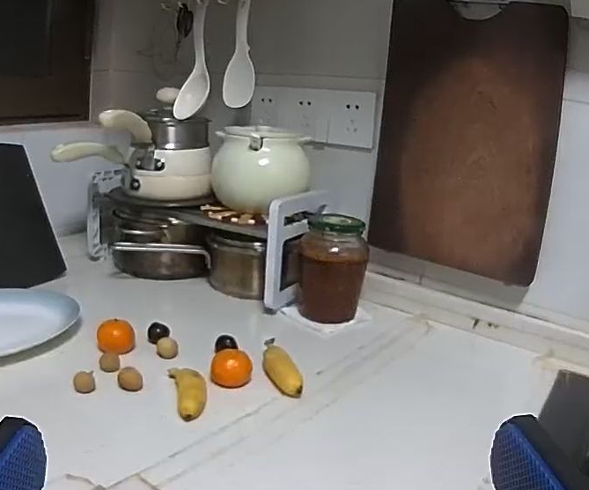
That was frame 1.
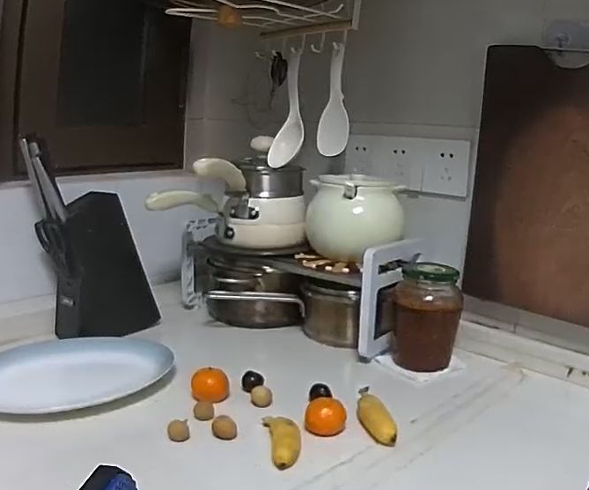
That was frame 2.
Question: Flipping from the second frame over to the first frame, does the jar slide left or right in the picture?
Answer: Left

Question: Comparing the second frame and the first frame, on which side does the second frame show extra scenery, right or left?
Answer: Left

